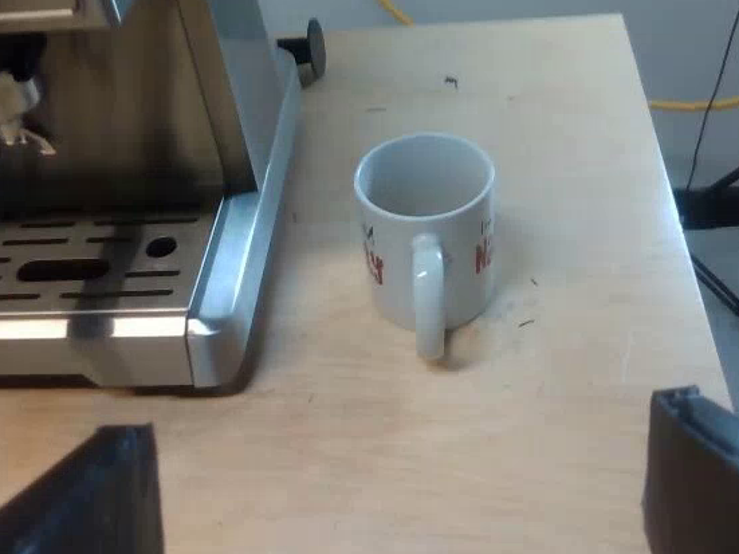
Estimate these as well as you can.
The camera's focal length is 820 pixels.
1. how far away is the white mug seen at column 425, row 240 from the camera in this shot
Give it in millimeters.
447 mm.
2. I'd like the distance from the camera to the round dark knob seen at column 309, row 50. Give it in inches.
27.6 in.
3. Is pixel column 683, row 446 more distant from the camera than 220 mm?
No.
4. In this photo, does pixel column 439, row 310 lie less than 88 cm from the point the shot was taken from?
Yes.
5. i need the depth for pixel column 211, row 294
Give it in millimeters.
472 mm.
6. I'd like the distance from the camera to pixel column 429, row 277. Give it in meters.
0.436 m.
